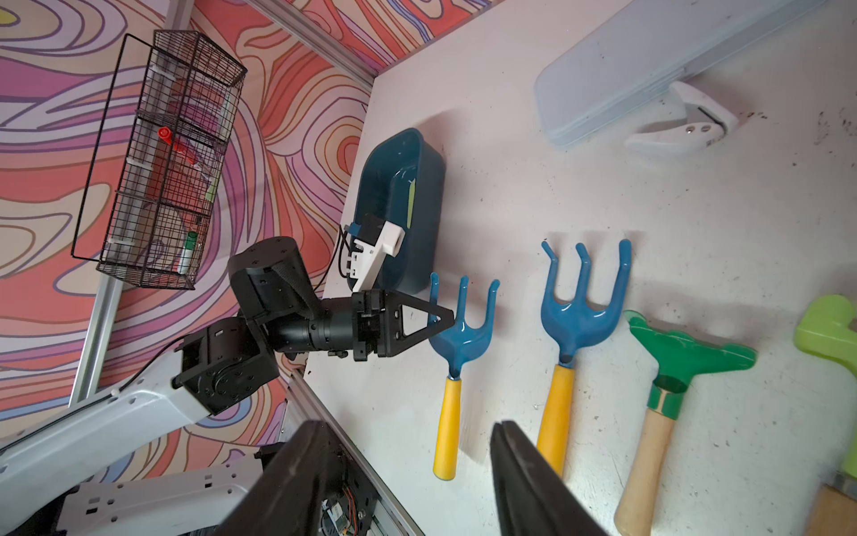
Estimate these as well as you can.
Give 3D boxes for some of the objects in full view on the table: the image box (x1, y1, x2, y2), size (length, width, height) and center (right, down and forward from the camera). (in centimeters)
white plastic clip: [625, 81, 739, 155], [5.5, 4.8, 2.4], [21.6, -10.4, 26.6] cm

